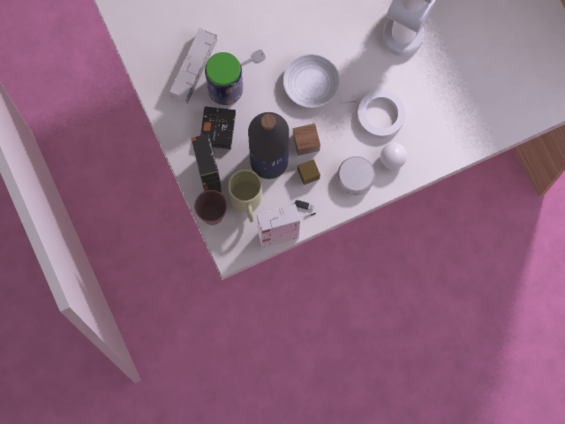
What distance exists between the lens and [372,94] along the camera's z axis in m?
3.041

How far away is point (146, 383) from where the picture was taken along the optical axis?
12.579 ft

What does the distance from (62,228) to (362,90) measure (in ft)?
2.828

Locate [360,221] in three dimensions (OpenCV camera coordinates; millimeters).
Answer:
(234, 28, 3947)

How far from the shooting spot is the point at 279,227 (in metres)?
2.816

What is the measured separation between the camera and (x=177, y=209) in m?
3.952

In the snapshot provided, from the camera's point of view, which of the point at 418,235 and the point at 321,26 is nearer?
the point at 321,26

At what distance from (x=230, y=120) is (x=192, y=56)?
6.86 inches

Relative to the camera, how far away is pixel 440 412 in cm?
382.0

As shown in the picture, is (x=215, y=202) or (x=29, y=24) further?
(x=29, y=24)

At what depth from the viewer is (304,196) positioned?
3010 mm

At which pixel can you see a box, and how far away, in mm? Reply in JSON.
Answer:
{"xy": [207, 162], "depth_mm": 2840}

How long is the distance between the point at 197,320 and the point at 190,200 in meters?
0.937

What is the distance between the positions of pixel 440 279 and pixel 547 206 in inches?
15.61

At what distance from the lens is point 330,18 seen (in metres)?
3.108

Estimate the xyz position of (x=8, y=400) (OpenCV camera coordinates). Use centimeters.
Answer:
(-79.5, 54.6, 382.1)

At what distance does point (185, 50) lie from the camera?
3089mm
